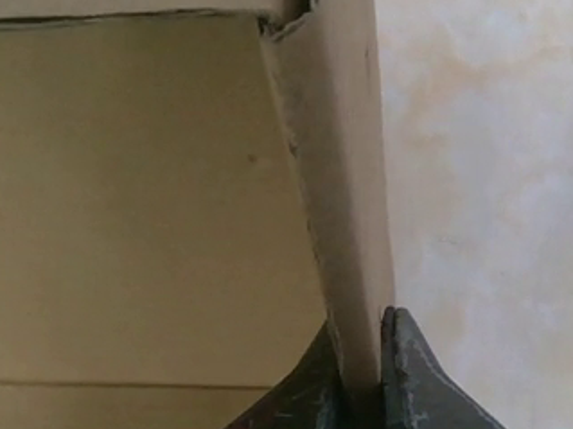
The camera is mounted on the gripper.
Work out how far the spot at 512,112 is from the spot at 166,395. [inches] Straight line: 5.8 inches.
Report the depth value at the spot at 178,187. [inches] Depth: 7.3 inches.
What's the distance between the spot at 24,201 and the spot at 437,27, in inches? That's roughly 6.1 inches.
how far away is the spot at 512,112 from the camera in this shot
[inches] About 10.3 inches from the camera.
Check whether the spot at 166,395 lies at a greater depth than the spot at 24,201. yes
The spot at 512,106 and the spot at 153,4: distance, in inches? Somewhere around 8.5 inches.
